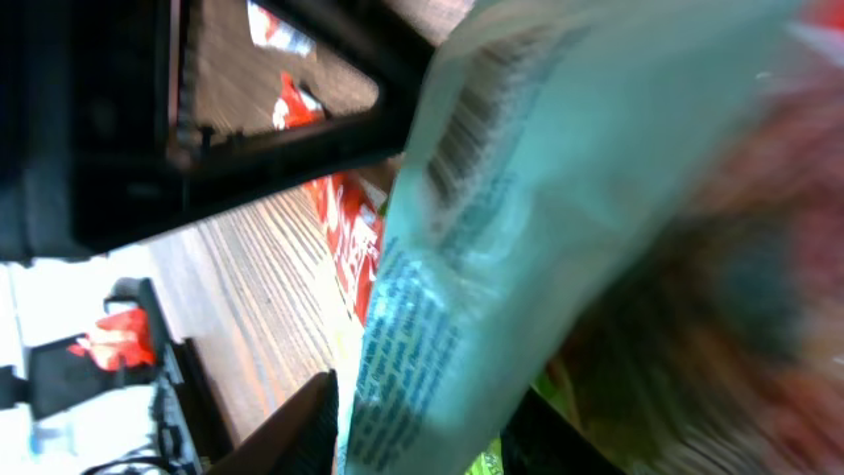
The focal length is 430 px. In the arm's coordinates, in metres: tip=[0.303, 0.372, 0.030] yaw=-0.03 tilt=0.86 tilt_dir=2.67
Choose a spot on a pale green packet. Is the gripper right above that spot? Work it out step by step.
Pale green packet: pixel (587, 96)
Where the gripper would land: (416, 393)
Gap right in the picture ≈ 0.035 m
Gap up in the picture ≈ 0.058 m
Picture right, in the arm's axes = (cos(yaw), sin(yaw)) = (cos(-0.03), sin(-0.03)) = (1.000, -0.030)
Picture up, in the arm's axes = (-sin(yaw), cos(yaw)) = (0.030, 1.000)
Move = gap right × picture right + gap up × picture up = 0.035 × (1.000, -0.030) + 0.058 × (0.030, 1.000) = (0.037, 0.057) m
Goal = tip + move = (0.303, 0.372) + (0.037, 0.057) = (0.340, 0.429) m
Distance to move = √(0.037² + 0.057²) = 0.068 m
Lined up (within 0.02 m)? 0.068 ≥ 0.02, so no
